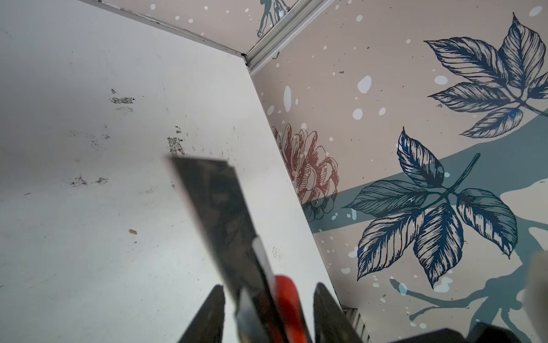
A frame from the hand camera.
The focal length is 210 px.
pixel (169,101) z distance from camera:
35 cm
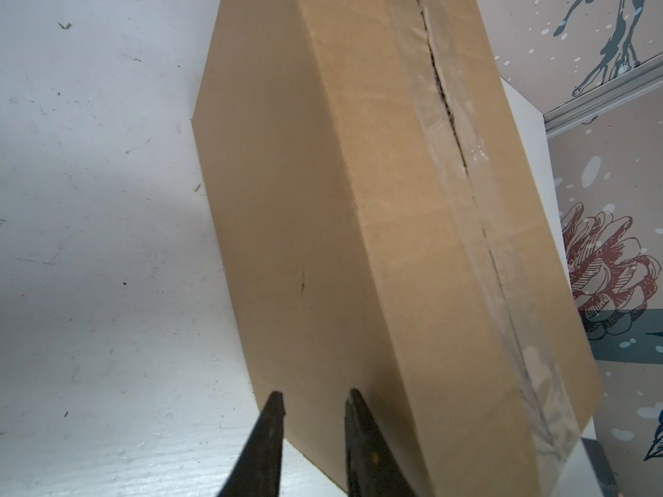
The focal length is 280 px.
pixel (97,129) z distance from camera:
18 cm
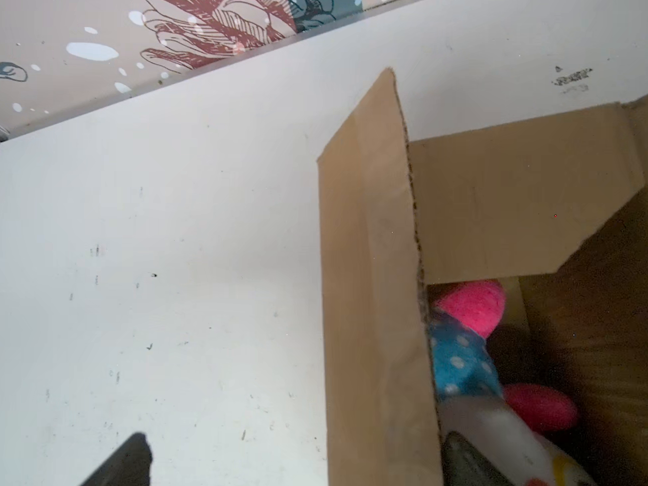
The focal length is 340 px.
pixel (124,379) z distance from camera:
34 cm
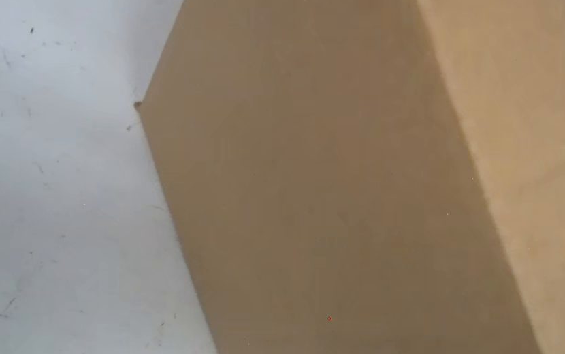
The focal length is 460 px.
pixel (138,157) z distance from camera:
21 cm
